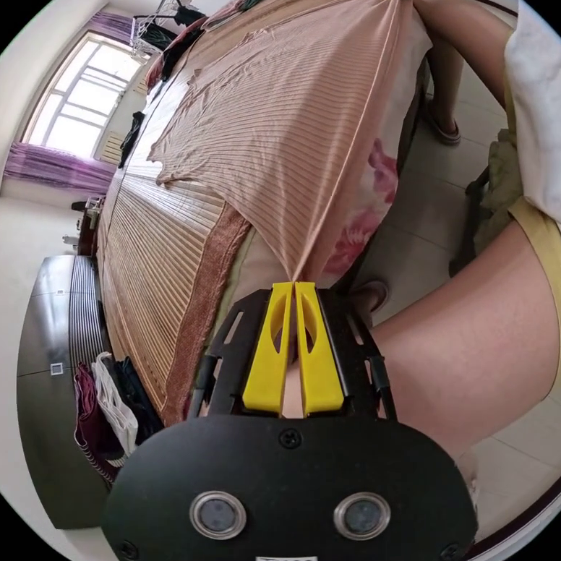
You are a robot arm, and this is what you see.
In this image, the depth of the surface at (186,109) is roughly 48 cm.
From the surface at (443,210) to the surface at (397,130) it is 55 cm.
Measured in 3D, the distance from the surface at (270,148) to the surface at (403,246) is 68 cm.
